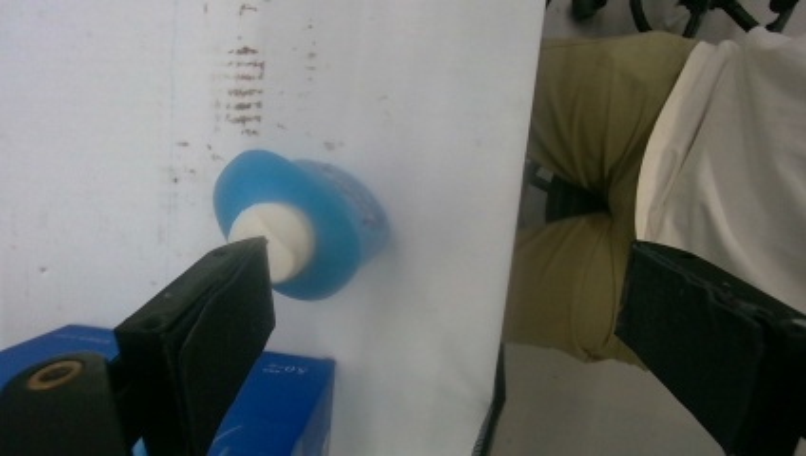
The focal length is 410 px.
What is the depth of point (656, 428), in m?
1.02
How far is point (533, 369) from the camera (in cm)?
100.2
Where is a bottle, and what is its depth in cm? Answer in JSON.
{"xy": [297, 204], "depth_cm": 17.5}
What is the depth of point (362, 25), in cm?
33.6
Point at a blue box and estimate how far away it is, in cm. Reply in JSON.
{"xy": [276, 424], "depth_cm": 26.4}
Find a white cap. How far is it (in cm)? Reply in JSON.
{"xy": [272, 221], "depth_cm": 16.0}
